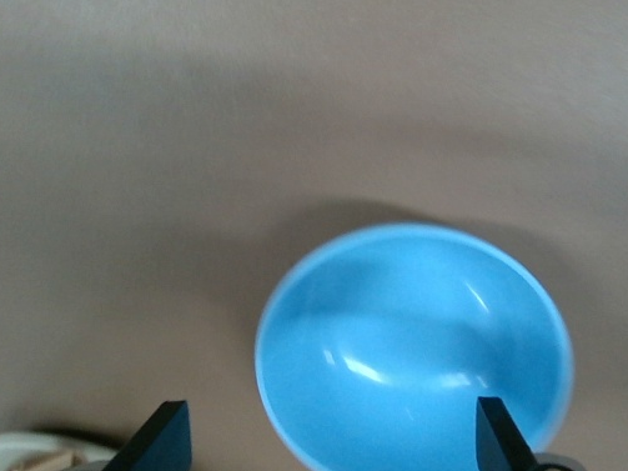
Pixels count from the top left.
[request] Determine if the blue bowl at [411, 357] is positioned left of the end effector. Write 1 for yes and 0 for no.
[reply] 0
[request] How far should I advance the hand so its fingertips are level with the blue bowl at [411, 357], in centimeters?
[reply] 9.6 centimeters
